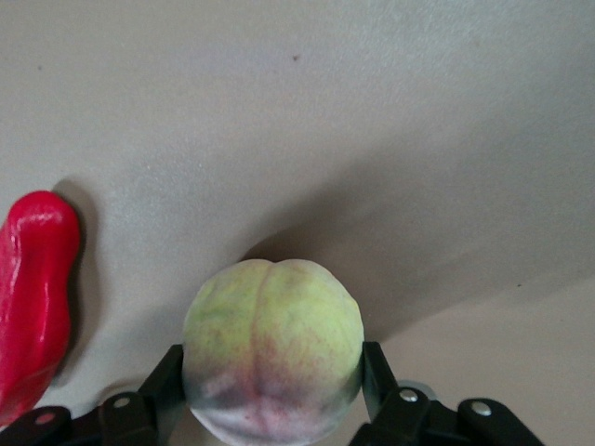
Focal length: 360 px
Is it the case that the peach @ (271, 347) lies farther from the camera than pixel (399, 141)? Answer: No
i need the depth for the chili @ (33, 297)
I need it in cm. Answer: 16.1 cm
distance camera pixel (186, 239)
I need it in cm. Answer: 17.3 cm
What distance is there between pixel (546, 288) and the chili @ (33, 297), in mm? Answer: 234 mm
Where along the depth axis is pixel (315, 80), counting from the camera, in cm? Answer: 14.6 cm
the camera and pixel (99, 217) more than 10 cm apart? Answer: Yes
